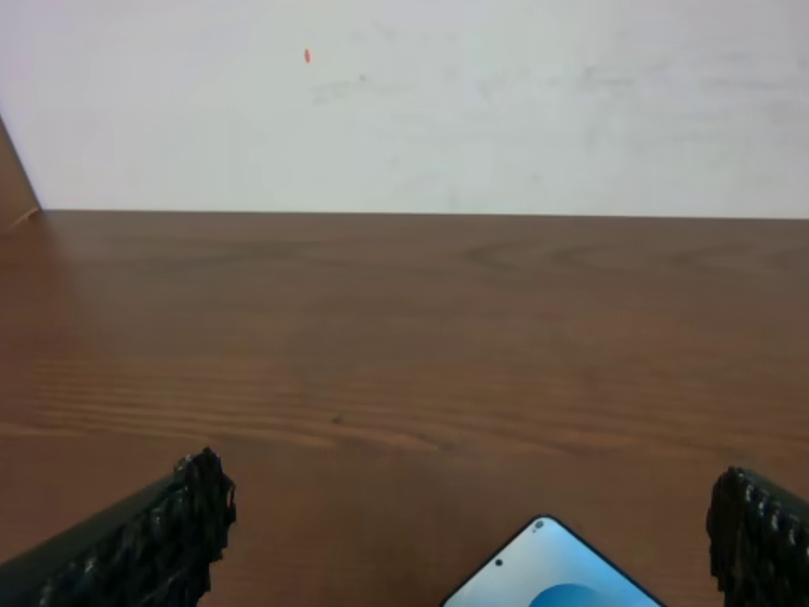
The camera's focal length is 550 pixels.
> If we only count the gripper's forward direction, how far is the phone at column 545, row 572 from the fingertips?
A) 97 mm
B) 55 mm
A) 97 mm
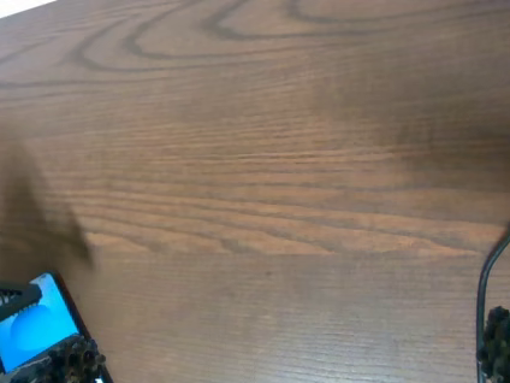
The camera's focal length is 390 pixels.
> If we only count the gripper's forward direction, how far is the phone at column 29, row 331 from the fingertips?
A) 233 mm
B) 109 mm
A) 233 mm
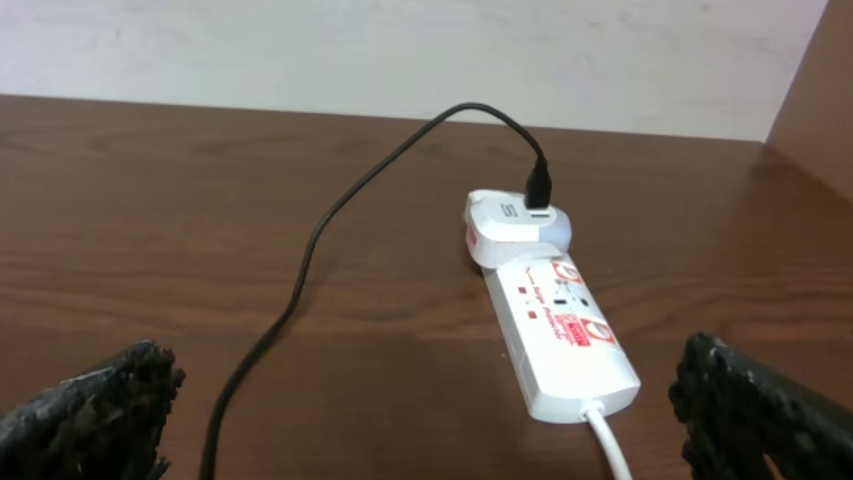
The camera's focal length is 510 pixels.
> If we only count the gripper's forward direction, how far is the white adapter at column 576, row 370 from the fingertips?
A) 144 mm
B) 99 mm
A) 144 mm
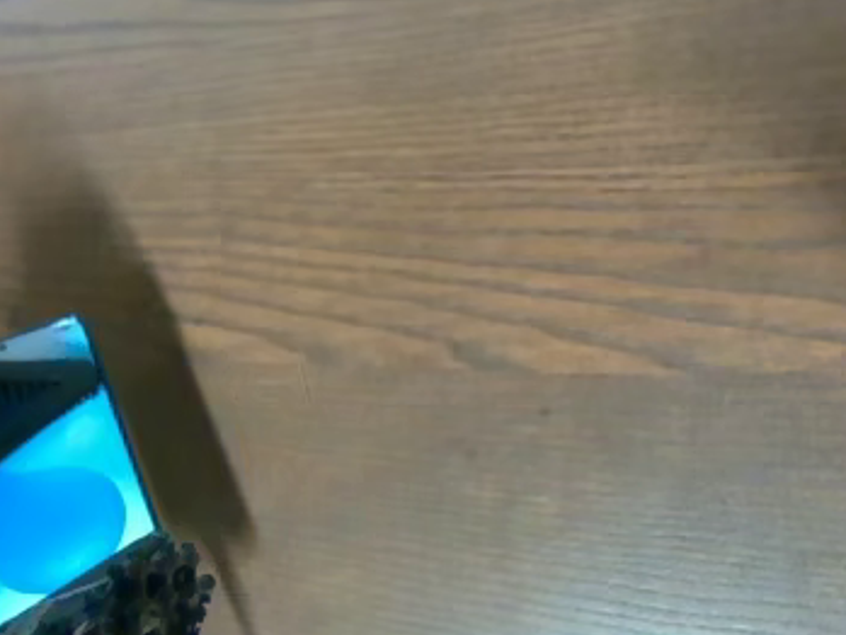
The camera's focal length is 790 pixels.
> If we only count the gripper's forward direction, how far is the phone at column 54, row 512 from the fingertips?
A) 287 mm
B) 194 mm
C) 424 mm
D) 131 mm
B) 194 mm
